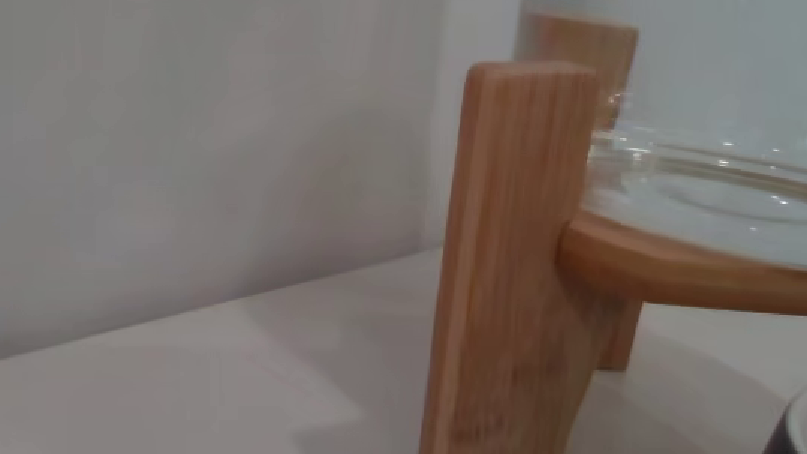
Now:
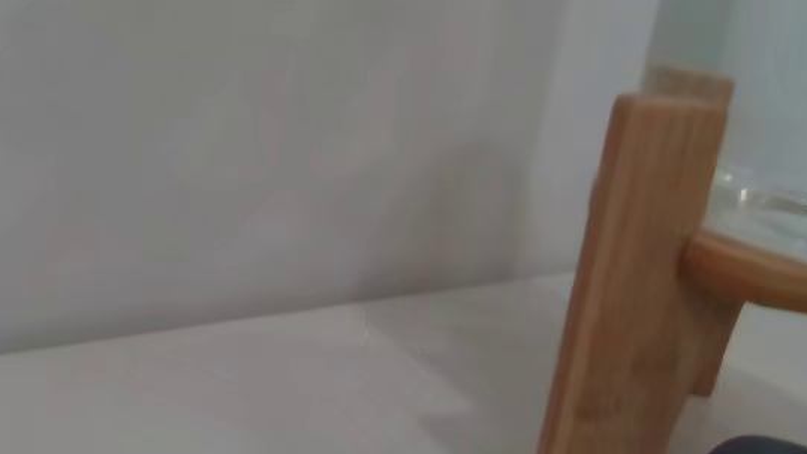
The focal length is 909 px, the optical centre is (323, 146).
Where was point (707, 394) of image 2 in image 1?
[621, 368]
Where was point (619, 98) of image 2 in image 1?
[471, 69]
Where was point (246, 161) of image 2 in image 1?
[90, 155]
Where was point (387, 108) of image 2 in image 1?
[255, 81]
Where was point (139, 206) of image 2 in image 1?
out of view
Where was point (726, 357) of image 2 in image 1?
[644, 319]
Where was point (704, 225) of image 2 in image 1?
[583, 208]
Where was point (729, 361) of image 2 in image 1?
[647, 324]
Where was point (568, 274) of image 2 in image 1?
hidden
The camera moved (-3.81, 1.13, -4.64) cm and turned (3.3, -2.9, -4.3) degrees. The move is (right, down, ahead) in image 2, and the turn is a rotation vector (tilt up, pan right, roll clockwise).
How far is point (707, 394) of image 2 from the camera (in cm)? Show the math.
Same point in image 1: (621, 368)
Lens distortion: small
Without the rotation = (621, 368) rotated by (-3.3, 2.9, 4.3) degrees = (658, 453)
Shift in y = 453 - 394 = 59 px
Pixels from centre = 453 - 146 = 307 px
Depth = (focal length * move down - pixels from centre * move ahead) / shift = (909 * 1.13 - 307 * (-4.64)) / 59 = (1027.17 - (-1424.48)) / 59 = 2451.65 / 59 = 41.6 cm
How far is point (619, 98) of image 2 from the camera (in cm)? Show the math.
Same point in image 1: (471, 69)
Lens distortion: small
Without the rotation = (471, 69) rotated by (-3.3, 2.9, 4.3) degrees = (522, 134)
Shift in x = 522 - 619 = -97 px
Pixels from centre = 522 - 323 = 199 px
Depth = (focal length * move right - pixels from centre * move ahead) / shift = (909 * (-3.81) - 199 * (-4.64)) / (-97) = (-3463.29 - (-923.36)) / (-97) = -2539.93 / (-97) = 26.2 cm
